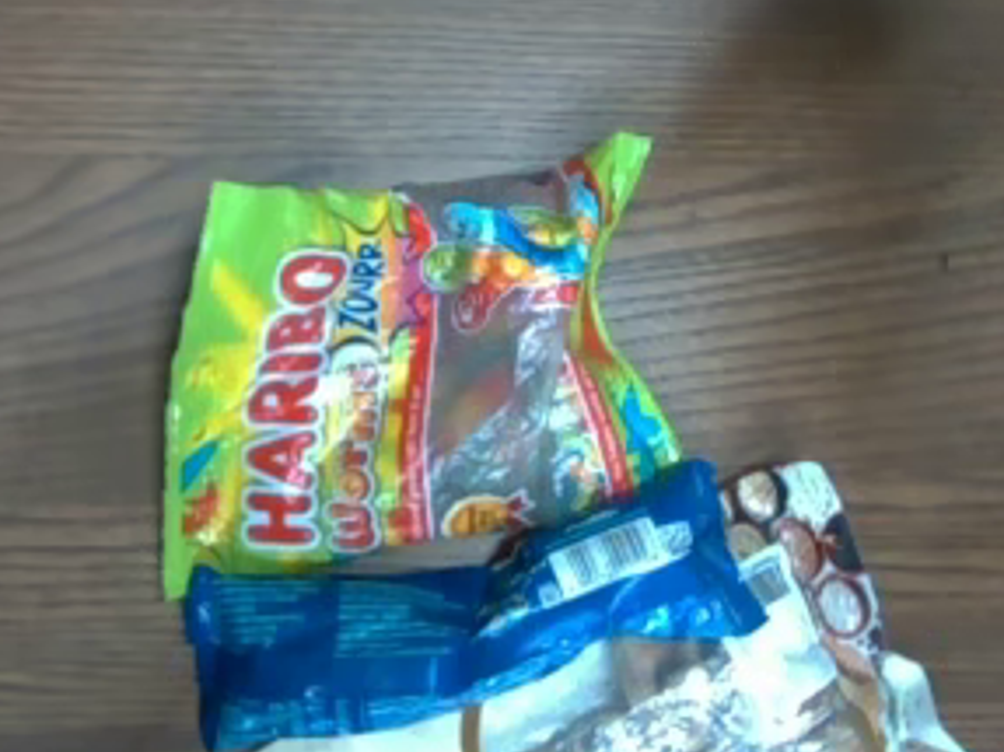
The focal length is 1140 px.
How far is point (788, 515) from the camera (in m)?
0.407
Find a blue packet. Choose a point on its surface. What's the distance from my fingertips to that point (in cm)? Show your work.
Where the fingertips would meet: pixel (492, 656), depth ~ 9.5 cm
Blue packet: pixel (341, 655), depth ~ 35.7 cm
Forward = object depth - fingertip depth = 35.7 - 9.5 = 26.2 cm
Right of the fingertips ~ -5.0 cm
Down from the fingertips ~ 9.3 cm
Straight-line distance = sqrt(forward**2 + right**2 + down**2) = sqrt(26.2**2 + (-5.0)**2 + 9.3**2) = 28.2 cm
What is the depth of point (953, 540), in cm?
43.7
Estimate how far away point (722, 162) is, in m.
0.441
